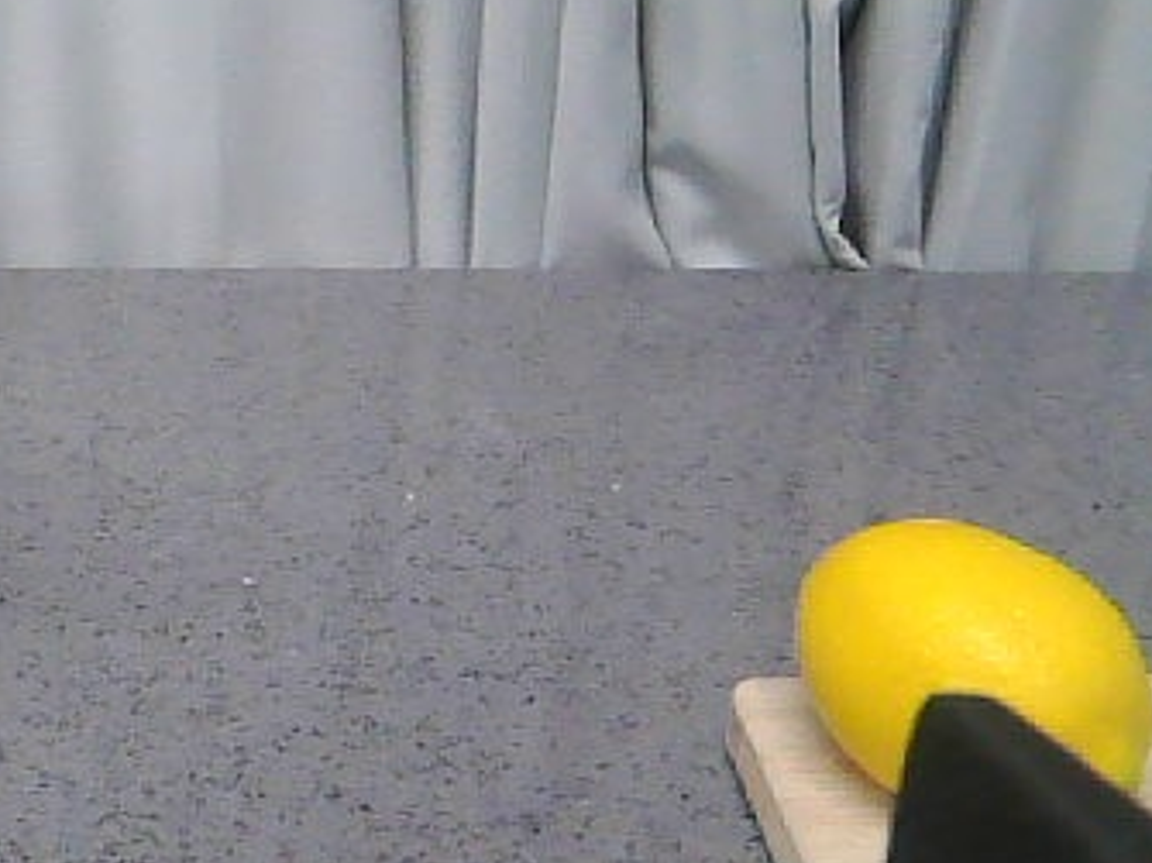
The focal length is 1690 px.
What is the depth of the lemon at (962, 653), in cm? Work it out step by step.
True size ≈ 7.5 cm
Opposite edges: (799, 656), (1139, 651)
Size in pixels = √((1139 − 799)² + (656 − 651)²) = 340 px
Distance = focal length × true size ÷ size in pixels = 1690 × 7.5 ÷ 340 = 37.3 cm
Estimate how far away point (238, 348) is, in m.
0.677
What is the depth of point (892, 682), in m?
0.386
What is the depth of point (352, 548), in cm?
54.4
